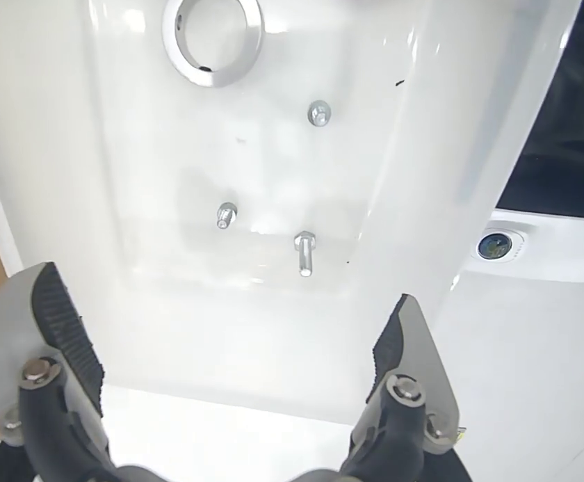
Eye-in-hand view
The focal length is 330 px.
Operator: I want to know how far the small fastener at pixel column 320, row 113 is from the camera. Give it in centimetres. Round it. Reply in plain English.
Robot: The small fastener at pixel column 320, row 113 has a depth from the camera of 19 cm.
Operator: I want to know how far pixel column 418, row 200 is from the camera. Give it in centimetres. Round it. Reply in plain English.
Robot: Pixel column 418, row 200 has a depth from the camera of 22 cm.
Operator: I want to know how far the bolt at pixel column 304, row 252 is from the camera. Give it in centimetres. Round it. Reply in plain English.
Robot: The bolt at pixel column 304, row 252 has a depth from the camera of 23 cm.
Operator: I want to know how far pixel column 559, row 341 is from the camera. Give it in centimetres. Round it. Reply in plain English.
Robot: Pixel column 559, row 341 has a depth from the camera of 118 cm.
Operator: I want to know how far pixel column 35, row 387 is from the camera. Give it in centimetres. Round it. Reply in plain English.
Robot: Pixel column 35, row 387 has a depth from the camera of 6 cm.
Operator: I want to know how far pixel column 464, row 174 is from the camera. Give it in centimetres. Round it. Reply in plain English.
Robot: Pixel column 464, row 174 has a depth from the camera of 22 cm.
